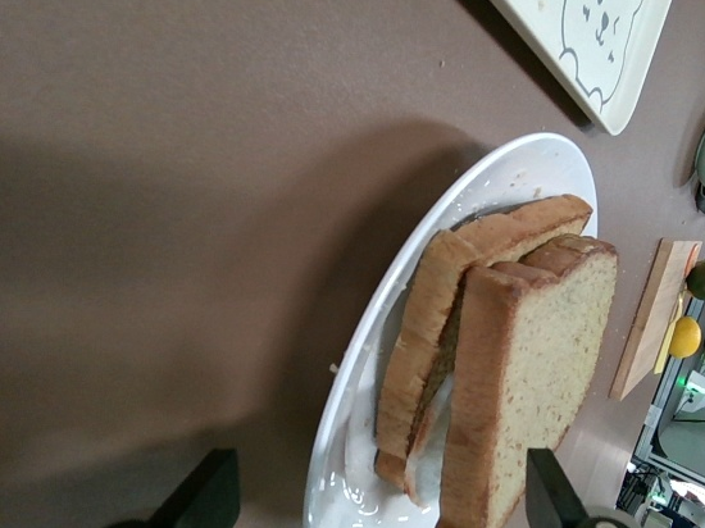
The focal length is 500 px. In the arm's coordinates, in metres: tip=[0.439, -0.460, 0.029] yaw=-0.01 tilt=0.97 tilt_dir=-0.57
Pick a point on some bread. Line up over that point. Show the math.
Bread: at (533, 317)
Where the gripper would land: (344, 433)
Gap right in the image ≈ 0.053 m
Gap up in the image ≈ 0.039 m
Image right, in the arm's axes = (cos(yaw), sin(yaw)) = (cos(-0.01), sin(-0.01)) = (1.000, -0.010)
Image up, in the arm's axes = (-sin(yaw), cos(yaw)) = (0.010, 1.000)
Move = gap right × image right + gap up × image up = 0.053 × (1.000, -0.010) + 0.039 × (0.010, 1.000) = (0.053, 0.038) m
New position = tip + move = (0.439, -0.460) + (0.053, 0.038) = (0.492, -0.422) m
Distance to move = √(0.053² + 0.038²) = 0.065 m
Lined up before moving (within 0.02 m)? 0.065 ≥ 0.02, so no
